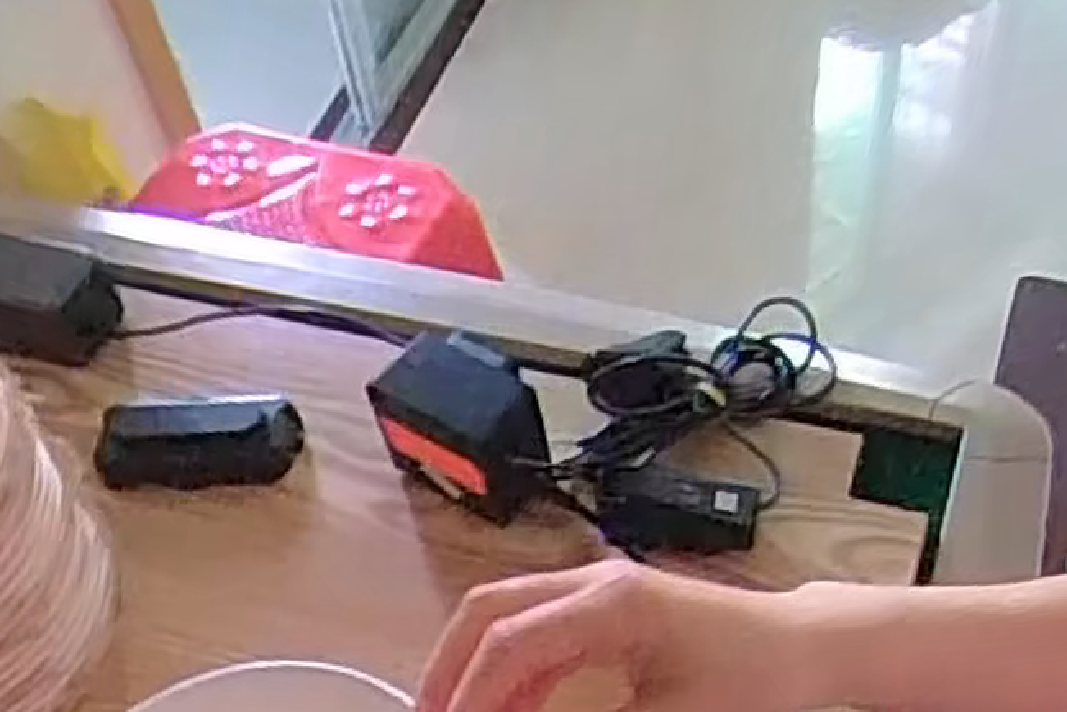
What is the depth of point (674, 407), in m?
0.651
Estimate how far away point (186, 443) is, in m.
0.682
